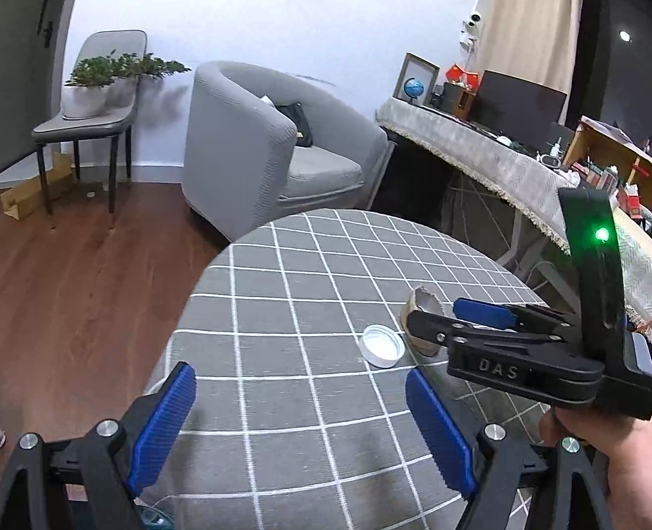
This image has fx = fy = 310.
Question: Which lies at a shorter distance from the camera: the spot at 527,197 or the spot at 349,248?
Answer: the spot at 349,248

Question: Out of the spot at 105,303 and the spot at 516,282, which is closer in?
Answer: the spot at 516,282

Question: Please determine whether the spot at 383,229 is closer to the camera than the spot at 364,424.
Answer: no

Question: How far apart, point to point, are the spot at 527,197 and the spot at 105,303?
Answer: 137.8cm

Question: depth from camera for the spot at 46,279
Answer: 69.2cm

